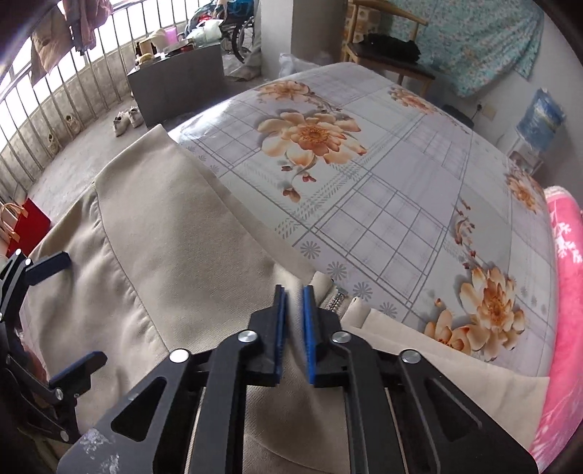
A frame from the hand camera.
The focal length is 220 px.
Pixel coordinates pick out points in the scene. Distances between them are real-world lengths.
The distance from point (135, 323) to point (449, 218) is 282 millimeters.
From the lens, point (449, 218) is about 193 millimeters away.
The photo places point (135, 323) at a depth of 102 millimeters.
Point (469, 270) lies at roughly 165 millimeters from the camera.
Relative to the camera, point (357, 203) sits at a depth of 193 millimeters.
